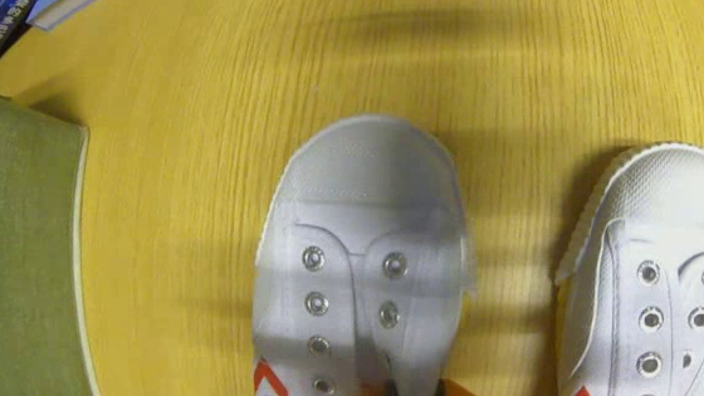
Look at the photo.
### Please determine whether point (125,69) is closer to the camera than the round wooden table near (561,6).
no

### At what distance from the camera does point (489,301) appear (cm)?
16.7

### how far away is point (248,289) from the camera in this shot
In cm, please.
20.9

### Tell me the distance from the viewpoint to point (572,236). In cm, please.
14.4

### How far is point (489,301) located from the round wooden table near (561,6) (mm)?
175

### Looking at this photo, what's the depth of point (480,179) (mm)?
175

